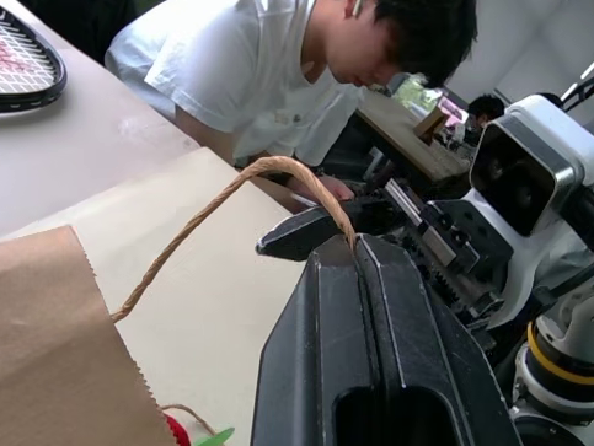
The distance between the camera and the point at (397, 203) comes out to 228 mm.
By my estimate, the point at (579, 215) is 183 mm from the camera.
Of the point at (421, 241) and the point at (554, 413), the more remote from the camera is the point at (554, 413).
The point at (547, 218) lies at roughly 193 mm from the camera.
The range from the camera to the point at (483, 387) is 62 mm.
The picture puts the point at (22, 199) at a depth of 405 mm.
